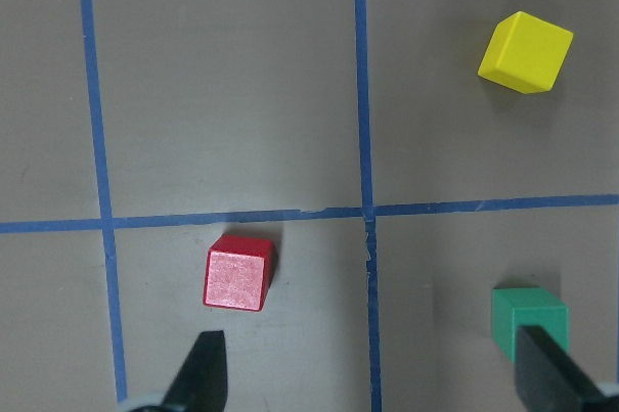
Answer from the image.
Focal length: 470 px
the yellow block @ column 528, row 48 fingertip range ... 30 centimeters
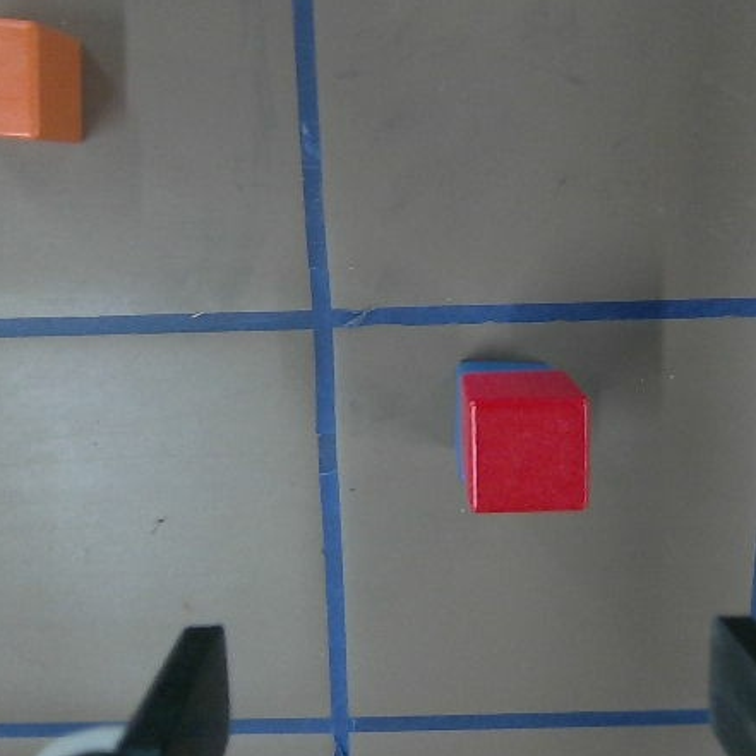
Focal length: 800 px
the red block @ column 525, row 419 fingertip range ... 17 centimeters
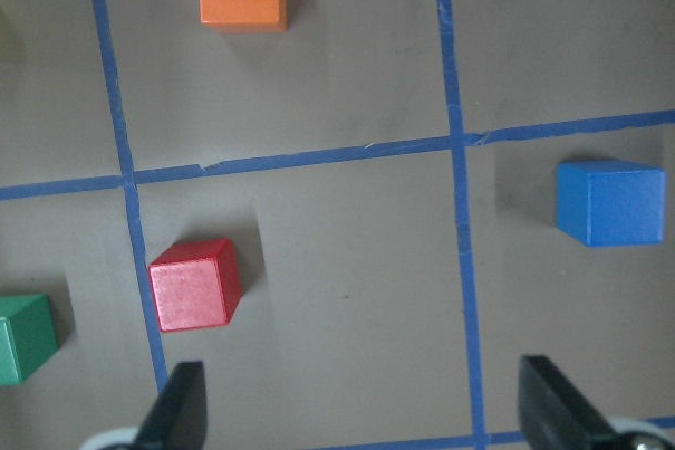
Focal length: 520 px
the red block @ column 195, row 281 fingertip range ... 21 centimeters
